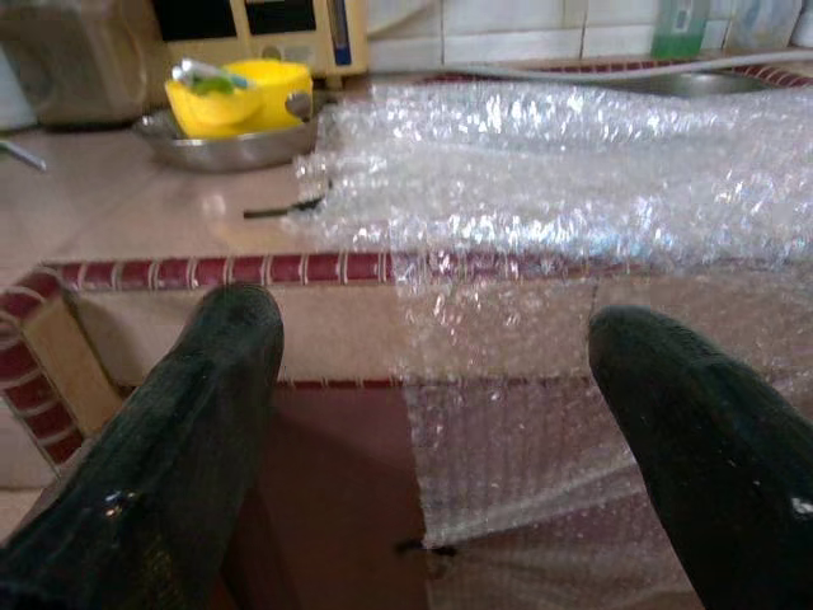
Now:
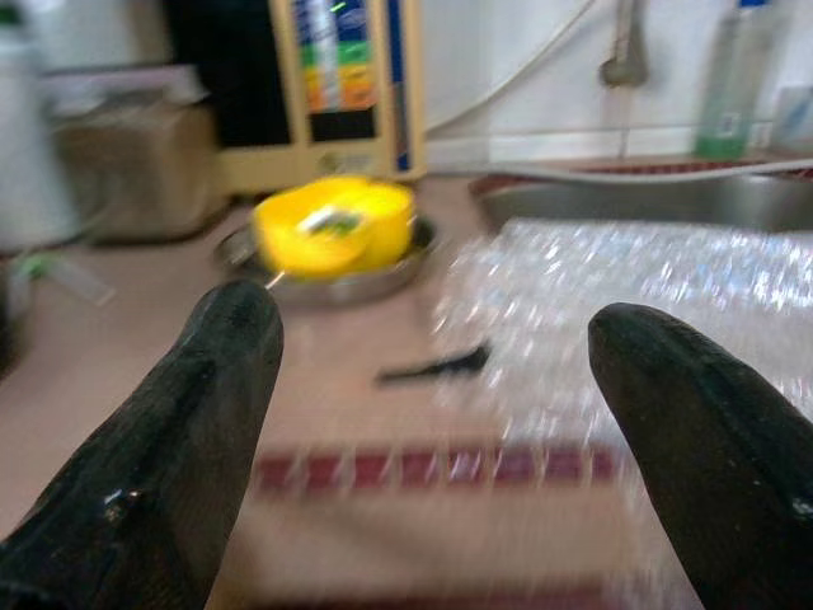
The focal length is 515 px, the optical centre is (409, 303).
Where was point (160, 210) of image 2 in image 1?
[102, 95]
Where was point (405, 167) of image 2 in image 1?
[347, 61]
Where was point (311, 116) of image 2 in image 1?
[249, 7]
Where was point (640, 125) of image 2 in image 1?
[597, 22]
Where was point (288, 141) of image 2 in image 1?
[230, 34]
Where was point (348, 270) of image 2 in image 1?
[244, 130]
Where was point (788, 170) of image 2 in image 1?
[734, 67]
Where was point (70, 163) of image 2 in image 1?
[13, 46]
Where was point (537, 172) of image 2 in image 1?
[484, 70]
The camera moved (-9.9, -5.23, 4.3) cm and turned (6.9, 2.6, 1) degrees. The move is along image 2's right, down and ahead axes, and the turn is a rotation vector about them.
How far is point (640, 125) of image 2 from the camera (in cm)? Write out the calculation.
Match in image 1: (597, 22)
Lens distortion: small
Without the rotation = (597, 22) rotated by (-6.9, -2.6, -1) degrees = (557, 98)
Shift in x = 557 - 640 = -83 px
Pixels from centre = 557 - 409 = 148 px
Depth = (focal length * move right - pixels from centre * move ahead) / shift = (515 * (-9.9) - 148 * 4.3) / (-83) = (-5098.5 - 636.4) / (-83) = -5734.9 / (-83) = 69.1 cm
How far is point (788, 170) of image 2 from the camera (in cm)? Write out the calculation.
Match in image 1: (734, 67)
Lens distortion: small
Without the rotation = (734, 67) rotated by (-6.9, -2.6, -1) degrees = (685, 138)
Shift in x = 685 - 788 = -103 px
Pixels from centre = 685 - 409 = 276 px
Depth = (focal length * move right - pixels from centre * move ahead) / shift = (515 * (-9.9) - 276 * 4.3) / (-103) = (-5098.5 - 1186.8) / (-103) = -6285.3 / (-103) = 61.0 cm
